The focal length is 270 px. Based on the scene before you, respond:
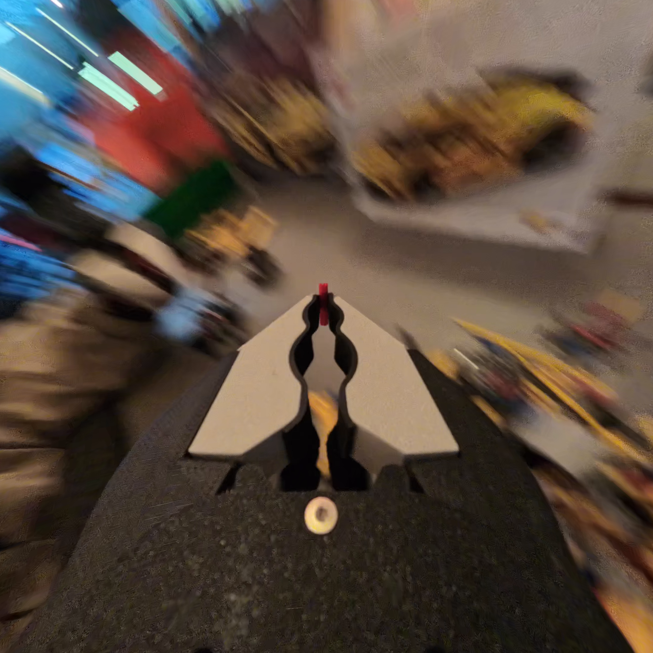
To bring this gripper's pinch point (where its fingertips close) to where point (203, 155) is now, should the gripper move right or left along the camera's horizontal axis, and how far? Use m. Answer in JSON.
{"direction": "left", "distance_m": 0.330}

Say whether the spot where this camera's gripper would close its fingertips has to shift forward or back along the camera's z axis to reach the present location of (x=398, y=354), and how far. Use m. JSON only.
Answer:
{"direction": "back", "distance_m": 0.059}

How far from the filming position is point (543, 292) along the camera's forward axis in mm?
237

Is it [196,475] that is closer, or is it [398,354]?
[196,475]

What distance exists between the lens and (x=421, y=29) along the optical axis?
0.211 metres

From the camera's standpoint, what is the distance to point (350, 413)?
2.88 inches

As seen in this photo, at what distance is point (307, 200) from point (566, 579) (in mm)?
570

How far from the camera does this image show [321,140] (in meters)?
0.458

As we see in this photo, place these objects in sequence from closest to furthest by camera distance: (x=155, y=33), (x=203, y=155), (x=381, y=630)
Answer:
(x=381, y=630) < (x=203, y=155) < (x=155, y=33)

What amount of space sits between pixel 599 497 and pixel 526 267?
0.190 m

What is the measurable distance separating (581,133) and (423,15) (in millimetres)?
145

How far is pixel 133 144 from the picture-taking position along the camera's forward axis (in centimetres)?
72.2

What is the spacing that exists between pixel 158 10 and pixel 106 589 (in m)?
2.049

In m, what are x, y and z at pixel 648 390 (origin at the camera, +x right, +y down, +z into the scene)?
(0.205, 0.041, 0.174)

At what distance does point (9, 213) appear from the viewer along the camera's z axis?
4.667ft

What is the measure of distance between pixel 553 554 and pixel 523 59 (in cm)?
28.1

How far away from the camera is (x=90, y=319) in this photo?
35.1 centimetres

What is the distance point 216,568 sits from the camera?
43 mm

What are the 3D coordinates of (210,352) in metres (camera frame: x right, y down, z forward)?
(-0.161, 0.036, 0.380)

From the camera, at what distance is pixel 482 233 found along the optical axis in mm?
299

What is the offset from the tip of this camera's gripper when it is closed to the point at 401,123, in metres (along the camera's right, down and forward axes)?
(0.075, -0.187, 0.121)

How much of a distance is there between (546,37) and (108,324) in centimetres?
49.8

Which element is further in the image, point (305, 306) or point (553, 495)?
point (553, 495)

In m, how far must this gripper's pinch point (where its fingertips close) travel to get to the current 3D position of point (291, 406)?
0.086

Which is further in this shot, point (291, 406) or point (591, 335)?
point (591, 335)

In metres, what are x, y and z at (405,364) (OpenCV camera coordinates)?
(0.026, 0.012, 0.090)

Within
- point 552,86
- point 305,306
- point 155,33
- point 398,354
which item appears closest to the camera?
point 398,354
